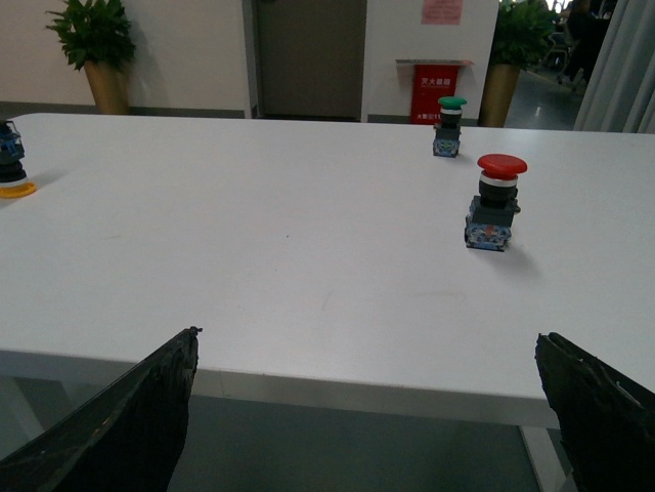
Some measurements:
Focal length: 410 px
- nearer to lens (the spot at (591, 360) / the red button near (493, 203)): The spot at (591, 360)
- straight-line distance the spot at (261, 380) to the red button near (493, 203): 22 centimetres
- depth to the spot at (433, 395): 23 centimetres
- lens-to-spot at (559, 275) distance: 32 centimetres
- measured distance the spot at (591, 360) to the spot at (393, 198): 37 centimetres
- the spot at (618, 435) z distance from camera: 7 centimetres
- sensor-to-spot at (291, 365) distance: 24 centimetres
